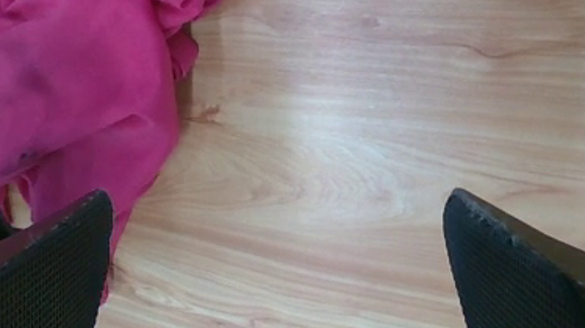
**How far do the arm's fingertips sit from the pink cloth located at (46, 8)?**
around 23.0 cm

